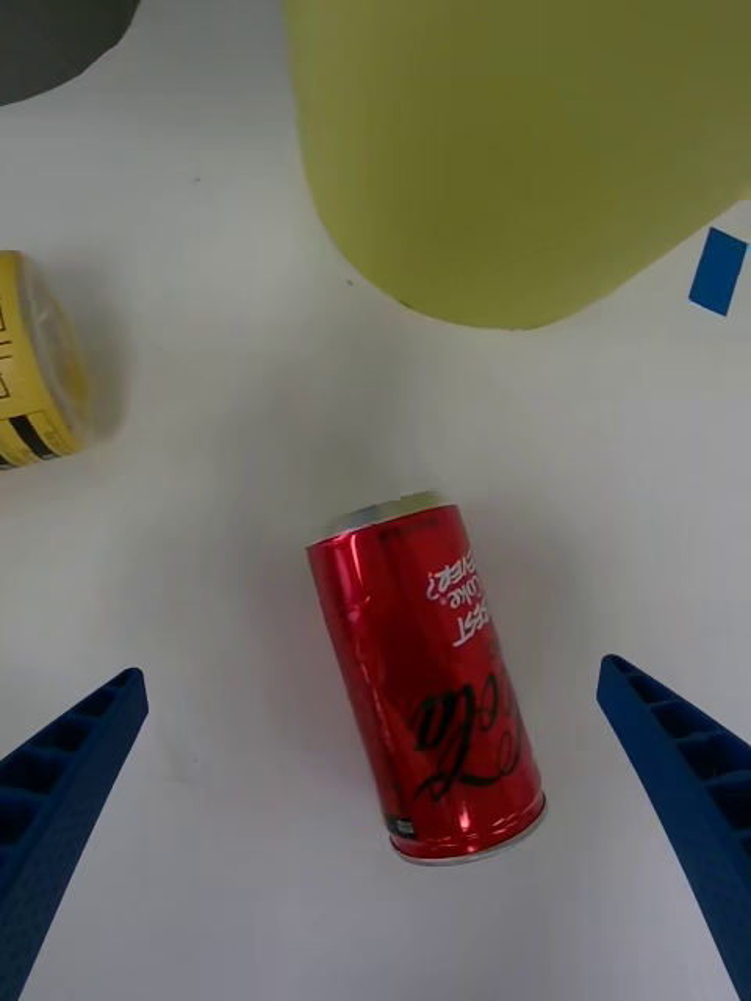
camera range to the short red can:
0.177 m.
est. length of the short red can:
0.104 m.
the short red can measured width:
0.049 m.
